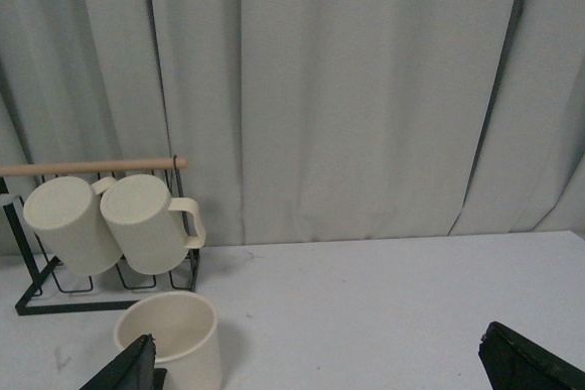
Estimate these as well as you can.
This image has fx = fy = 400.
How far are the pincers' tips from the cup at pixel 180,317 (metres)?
about 0.340 m
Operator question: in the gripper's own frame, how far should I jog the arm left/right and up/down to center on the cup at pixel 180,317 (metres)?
left by 0.102 m / down by 0.206 m
